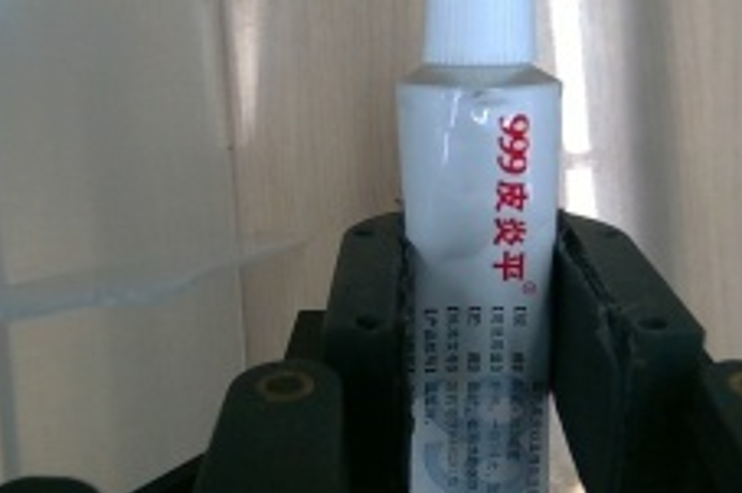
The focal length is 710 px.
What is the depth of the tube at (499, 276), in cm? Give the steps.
Real span ≈ 1.7 cm
Endpoints: (416, 275), (547, 277)
Apparent span = sqrt((547 - 416)^2 + (277 - 275)^2) = 131 px
Distance from the camera = focal length * real span / apparent span = 710 * 1.7 / 131 = 9.2 cm
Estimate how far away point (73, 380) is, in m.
0.160
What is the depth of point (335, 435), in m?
0.064
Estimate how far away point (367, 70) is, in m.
0.156
